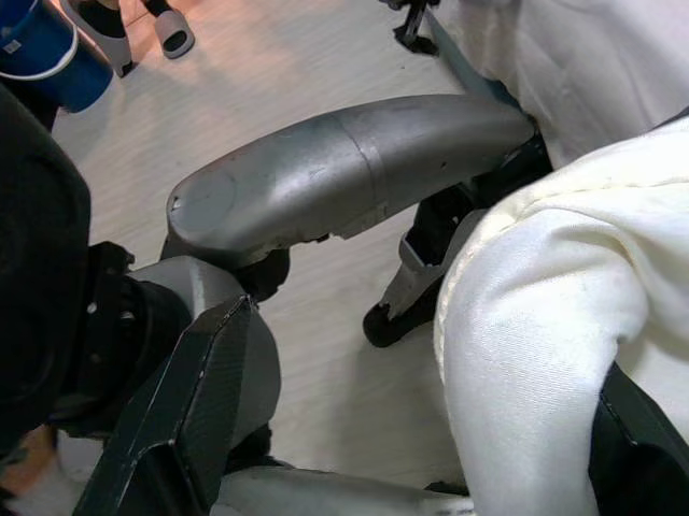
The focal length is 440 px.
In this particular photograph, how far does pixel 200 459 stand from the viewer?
0.074m

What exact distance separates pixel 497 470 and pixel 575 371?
0.022 metres

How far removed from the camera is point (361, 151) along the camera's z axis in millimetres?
316

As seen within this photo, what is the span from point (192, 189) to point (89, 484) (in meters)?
0.262

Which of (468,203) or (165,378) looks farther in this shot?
(468,203)

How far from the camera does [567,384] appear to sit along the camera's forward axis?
2.76 inches

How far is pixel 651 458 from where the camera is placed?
0.215 ft

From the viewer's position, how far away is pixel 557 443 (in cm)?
7.0

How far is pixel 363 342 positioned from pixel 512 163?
0.443 metres

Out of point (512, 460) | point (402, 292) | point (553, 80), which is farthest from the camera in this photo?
point (402, 292)

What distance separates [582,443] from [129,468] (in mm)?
71

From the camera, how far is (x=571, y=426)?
0.230 ft

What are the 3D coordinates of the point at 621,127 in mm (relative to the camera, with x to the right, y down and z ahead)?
(168, -75, 261)

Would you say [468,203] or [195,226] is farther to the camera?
[468,203]

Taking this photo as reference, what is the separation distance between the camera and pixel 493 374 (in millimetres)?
77

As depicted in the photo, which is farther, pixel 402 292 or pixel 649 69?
pixel 402 292

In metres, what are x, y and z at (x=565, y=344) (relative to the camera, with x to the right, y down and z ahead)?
(0.037, 0.015, 0.072)

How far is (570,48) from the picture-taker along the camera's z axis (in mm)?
297

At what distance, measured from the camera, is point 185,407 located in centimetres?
7.3

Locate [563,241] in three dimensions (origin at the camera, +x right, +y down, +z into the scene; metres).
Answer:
(0.039, -0.002, 0.077)

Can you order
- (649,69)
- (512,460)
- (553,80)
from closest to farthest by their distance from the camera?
(512,460) < (649,69) < (553,80)

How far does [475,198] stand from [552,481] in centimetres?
36.2
